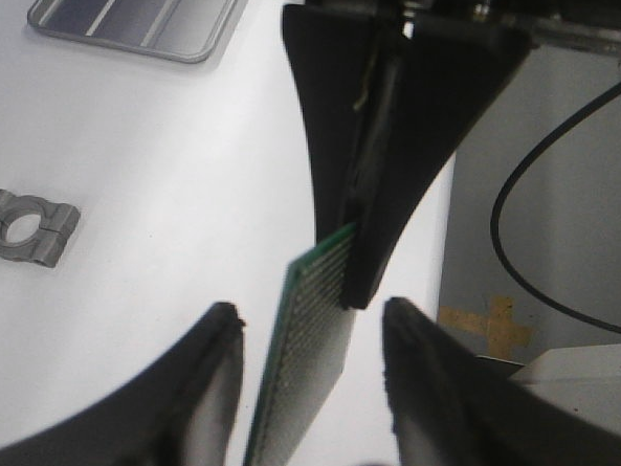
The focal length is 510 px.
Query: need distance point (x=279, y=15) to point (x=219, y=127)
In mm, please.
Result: Roughly 118 millimetres.
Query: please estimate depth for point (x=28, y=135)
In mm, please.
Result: The depth is 344 millimetres.
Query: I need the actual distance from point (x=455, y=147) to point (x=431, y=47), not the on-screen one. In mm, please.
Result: Just about 21 millimetres.
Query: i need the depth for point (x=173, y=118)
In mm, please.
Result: Estimated at 352 millimetres.
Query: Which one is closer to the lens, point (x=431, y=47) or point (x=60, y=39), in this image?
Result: Going with point (x=431, y=47).
